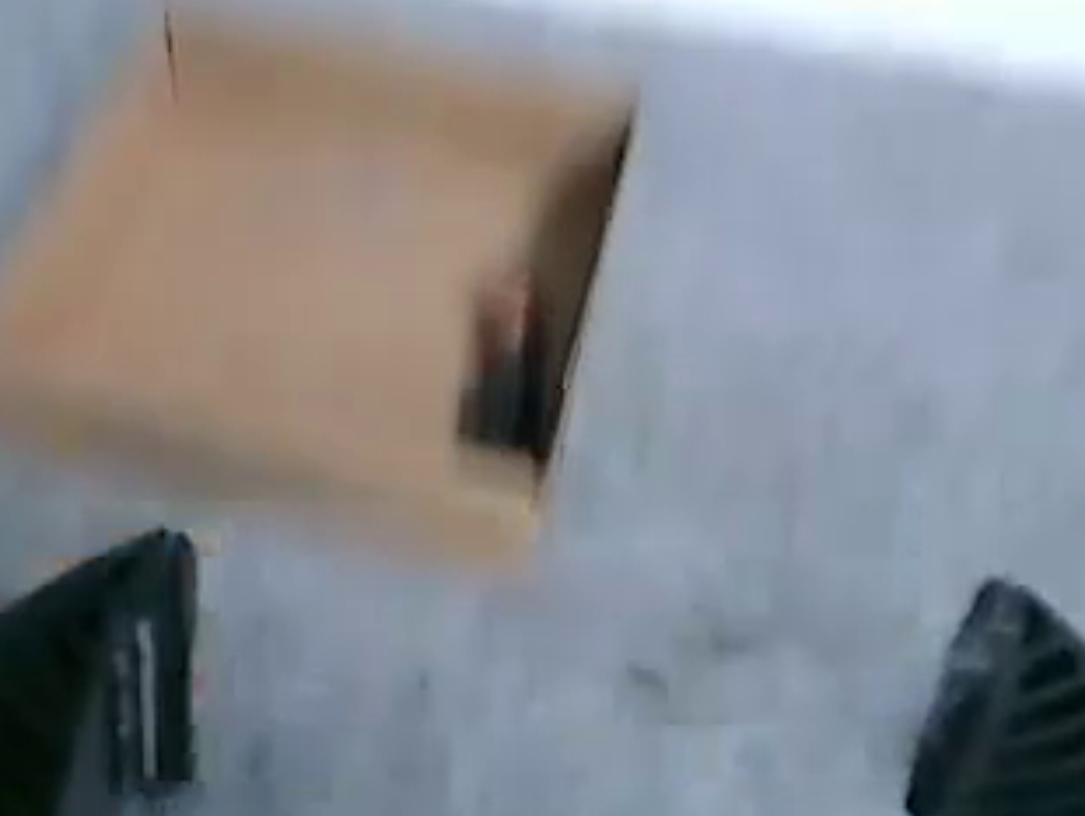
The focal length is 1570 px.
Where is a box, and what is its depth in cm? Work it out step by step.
Position in the image: (232, 302)
Opposite edges: (40, 209), (579, 333)
Size in the image = √((579 - 40)² + (333 - 209)²) = 553 px
True size ≈ 15.6 cm
Distance = focal length × true size / size in the image = 1570 × 15.6 / 553 = 44.3 cm
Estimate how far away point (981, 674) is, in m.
0.107
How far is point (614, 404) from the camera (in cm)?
42.9
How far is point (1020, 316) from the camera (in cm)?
44.6
